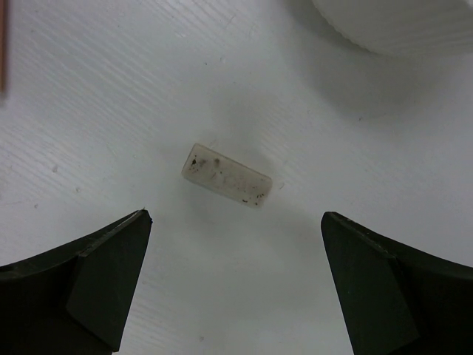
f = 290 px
From one end to the other, the beige eraser is roughly 2.2 in.
From the image, the width of the beige eraser is estimated at 0.9 in.
Between the white tub located at (392, 26) and the table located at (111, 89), the distance is 5.6 in.
From the viewpoint of this photo, the white tub is 4.7 in away.
